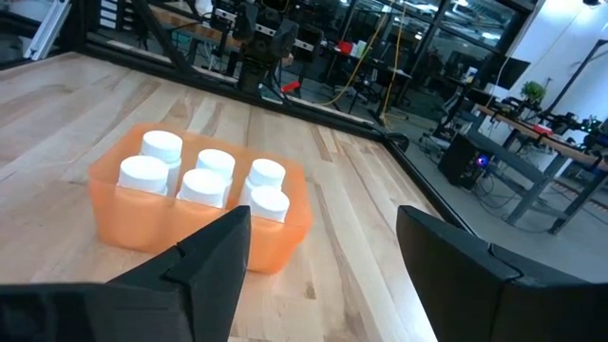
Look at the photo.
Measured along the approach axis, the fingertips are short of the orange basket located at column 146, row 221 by 4.6 inches.
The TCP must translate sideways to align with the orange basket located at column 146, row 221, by 5.2 inches to the left.
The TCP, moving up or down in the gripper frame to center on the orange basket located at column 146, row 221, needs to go 2.7 inches down.
